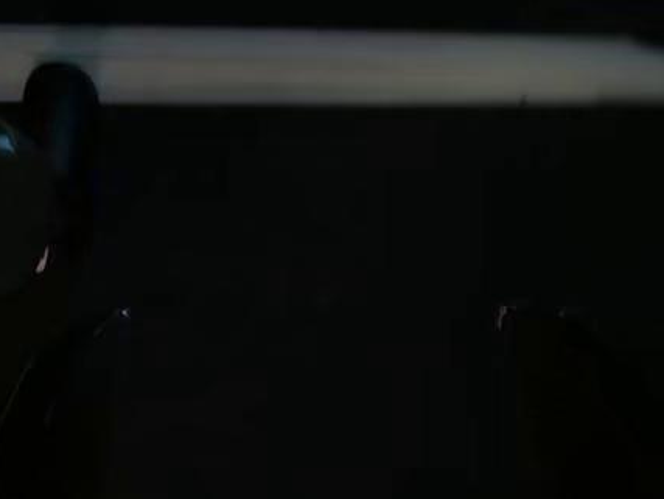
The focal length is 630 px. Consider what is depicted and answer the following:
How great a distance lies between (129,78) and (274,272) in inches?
8.72

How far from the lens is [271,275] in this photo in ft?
1.990

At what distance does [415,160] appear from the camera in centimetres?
61.0

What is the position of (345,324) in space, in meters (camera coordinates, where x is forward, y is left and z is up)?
(0.636, -0.013, -0.073)

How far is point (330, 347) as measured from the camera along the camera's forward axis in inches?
25.15

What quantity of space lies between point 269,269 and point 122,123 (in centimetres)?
19.1

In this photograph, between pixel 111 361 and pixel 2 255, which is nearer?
pixel 111 361

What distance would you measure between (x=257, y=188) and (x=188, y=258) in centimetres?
9.2

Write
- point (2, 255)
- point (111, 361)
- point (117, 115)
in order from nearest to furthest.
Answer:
1. point (111, 361)
2. point (2, 255)
3. point (117, 115)

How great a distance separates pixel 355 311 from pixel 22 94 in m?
0.368

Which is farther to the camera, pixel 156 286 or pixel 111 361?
pixel 156 286

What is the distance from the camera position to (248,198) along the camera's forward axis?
585 mm

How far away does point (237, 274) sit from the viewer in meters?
0.600

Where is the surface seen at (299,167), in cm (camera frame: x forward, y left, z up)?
(58.8, 3.1, 7.7)

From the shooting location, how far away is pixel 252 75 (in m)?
0.562

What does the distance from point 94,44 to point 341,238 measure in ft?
0.933

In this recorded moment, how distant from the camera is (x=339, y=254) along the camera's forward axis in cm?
61.6

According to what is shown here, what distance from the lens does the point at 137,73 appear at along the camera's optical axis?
54.4cm

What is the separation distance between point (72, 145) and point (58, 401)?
1.665ft

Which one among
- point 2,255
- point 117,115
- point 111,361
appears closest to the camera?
point 111,361

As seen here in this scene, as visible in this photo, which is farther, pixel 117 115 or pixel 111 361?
pixel 117 115

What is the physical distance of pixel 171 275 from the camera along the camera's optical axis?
58.8cm

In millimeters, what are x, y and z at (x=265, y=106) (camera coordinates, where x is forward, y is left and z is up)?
(570, 61, 130)
